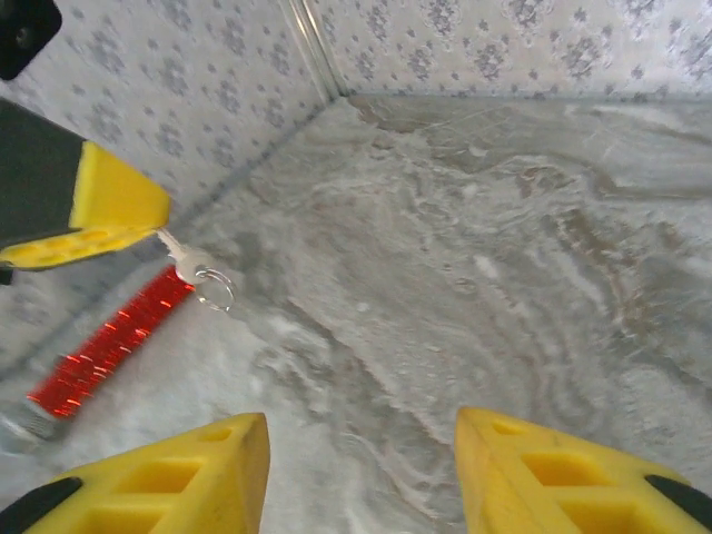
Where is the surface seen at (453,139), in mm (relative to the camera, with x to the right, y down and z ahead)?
(117, -157, 531)

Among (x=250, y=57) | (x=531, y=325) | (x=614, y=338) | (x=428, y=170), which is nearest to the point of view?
(x=614, y=338)

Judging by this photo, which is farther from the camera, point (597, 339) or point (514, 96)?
point (514, 96)

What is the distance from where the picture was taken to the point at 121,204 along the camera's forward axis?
0.170m

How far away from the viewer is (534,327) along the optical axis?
31.9 centimetres

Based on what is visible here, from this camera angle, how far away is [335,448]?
1.017 ft

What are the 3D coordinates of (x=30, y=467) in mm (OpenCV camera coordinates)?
(-311, 191, 410)

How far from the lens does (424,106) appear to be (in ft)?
2.025

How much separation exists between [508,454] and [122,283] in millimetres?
619

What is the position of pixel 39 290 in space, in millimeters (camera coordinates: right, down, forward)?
(-420, 31, 567)

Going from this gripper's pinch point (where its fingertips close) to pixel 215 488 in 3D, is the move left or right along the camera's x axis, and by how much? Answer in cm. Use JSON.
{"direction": "left", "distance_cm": 2.2}

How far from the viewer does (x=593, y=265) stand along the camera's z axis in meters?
0.336

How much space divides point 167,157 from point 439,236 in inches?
17.27

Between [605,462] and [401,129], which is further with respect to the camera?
[401,129]

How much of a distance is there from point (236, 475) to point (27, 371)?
599mm

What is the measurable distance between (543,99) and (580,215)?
9.68 inches

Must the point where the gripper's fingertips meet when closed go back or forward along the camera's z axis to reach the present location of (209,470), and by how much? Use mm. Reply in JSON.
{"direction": "back", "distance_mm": 26}

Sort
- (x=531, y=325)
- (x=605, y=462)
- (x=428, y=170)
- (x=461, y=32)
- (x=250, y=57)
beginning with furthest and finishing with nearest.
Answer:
(x=250, y=57) > (x=461, y=32) > (x=428, y=170) > (x=531, y=325) > (x=605, y=462)

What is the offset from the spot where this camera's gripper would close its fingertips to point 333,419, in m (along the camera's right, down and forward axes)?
(-0.019, 0.079, 0.233)

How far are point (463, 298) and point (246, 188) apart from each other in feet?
1.337

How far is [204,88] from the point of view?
25.36 inches

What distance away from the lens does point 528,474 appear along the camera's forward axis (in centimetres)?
6.4

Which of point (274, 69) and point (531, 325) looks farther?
point (274, 69)

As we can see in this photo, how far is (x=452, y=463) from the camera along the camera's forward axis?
10.81 inches

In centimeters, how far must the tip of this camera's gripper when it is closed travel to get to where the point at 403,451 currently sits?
21.8

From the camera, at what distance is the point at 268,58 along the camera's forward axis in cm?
69.9

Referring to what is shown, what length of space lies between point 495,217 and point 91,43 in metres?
0.529
